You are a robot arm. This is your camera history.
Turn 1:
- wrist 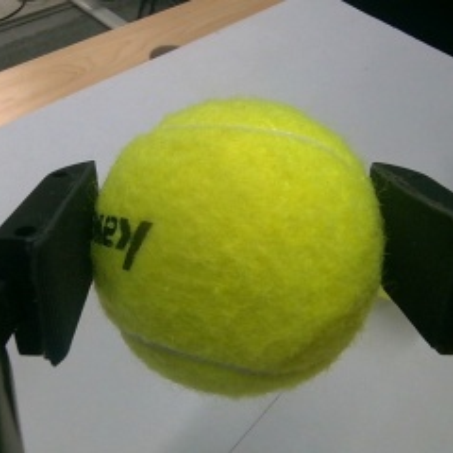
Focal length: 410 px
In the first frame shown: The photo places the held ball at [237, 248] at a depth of 7.9 centimeters.
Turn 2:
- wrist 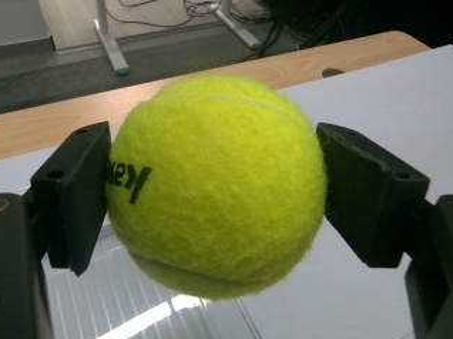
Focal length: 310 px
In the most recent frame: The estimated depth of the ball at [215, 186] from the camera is 7.9 centimeters.
